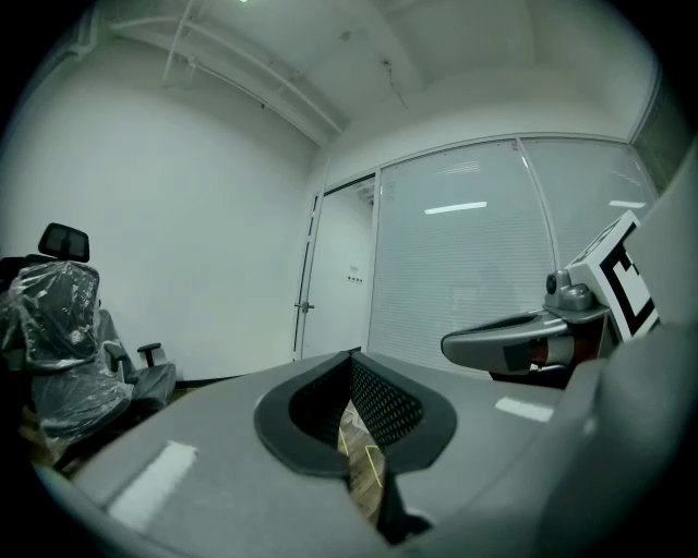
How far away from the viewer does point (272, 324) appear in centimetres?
160.1

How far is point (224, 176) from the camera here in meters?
1.18

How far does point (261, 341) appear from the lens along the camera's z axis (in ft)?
4.94

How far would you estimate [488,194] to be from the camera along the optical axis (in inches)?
30.70

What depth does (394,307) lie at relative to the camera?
1.07 metres

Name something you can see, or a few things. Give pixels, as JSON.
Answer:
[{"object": "glass door", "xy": [337, 274]}]

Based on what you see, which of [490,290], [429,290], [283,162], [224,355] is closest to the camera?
[490,290]

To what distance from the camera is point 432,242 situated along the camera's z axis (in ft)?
3.20

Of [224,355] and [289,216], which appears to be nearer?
[224,355]

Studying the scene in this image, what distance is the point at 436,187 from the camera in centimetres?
99.3

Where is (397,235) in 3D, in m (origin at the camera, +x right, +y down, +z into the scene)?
(0.343, -0.293, 1.129)

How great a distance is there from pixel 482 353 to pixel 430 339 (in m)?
0.94

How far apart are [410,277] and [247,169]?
1851mm

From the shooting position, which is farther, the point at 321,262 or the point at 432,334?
the point at 321,262

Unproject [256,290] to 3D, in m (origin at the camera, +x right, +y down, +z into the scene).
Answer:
(-0.911, 0.133, 1.493)

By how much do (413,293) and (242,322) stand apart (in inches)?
59.05

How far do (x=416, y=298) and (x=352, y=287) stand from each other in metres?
0.53

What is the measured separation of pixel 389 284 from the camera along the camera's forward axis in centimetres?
111.2
